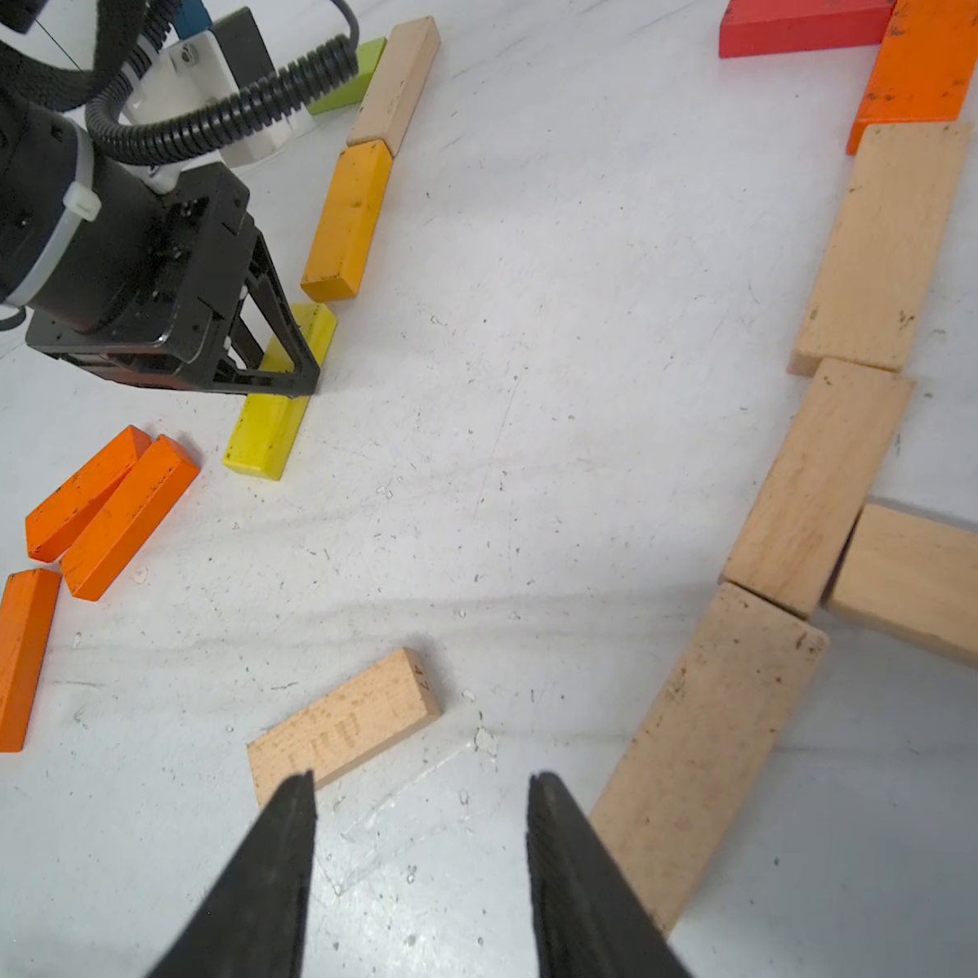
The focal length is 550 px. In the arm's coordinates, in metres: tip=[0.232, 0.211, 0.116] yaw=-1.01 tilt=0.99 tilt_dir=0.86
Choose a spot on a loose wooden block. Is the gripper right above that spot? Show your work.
Loose wooden block: at (344, 721)
Spot straight below the gripper: (547, 797)
Error right in the image ≈ -0.069 m
Error up in the image ≈ 0.021 m
Image right, in the arm's axes = (cos(yaw), sin(yaw)) = (cos(-1.01), sin(-1.01)) = (0.532, -0.847)
Image up, in the arm's axes = (-sin(yaw), cos(yaw)) = (0.847, 0.532)
Move = error right × image right + error up × image up = -0.069 × (0.532, -0.847) + 0.021 × (0.847, 0.532) = (-0.019, 0.070) m
Target = tip + move = (0.232, 0.211) + (-0.019, 0.070) = (0.213, 0.281) m
Length of the move = √((-0.019)² + 0.070²) = 0.073 m
Lined up (within 0.02 m)? 0.073 ≥ 0.02, so no
